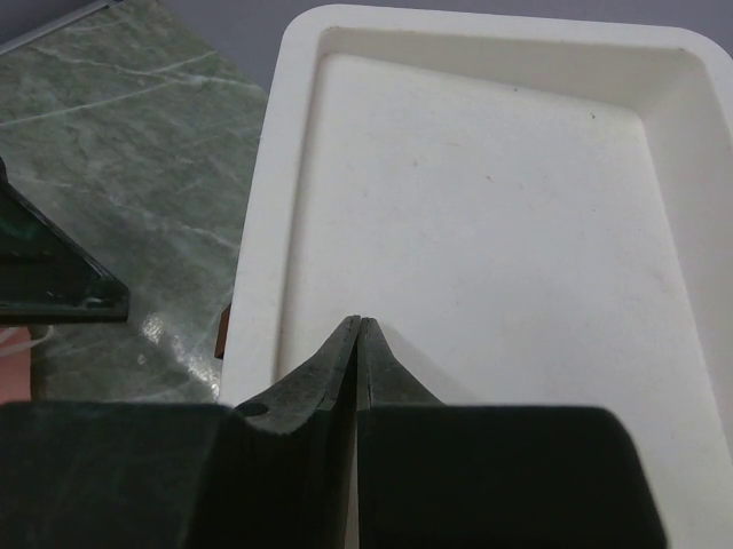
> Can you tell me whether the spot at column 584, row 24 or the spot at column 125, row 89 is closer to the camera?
The spot at column 584, row 24.
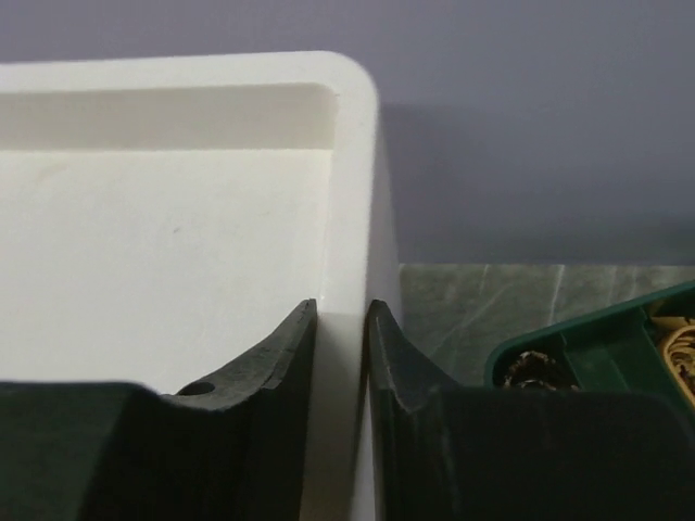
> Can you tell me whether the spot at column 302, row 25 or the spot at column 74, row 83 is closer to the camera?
The spot at column 74, row 83.
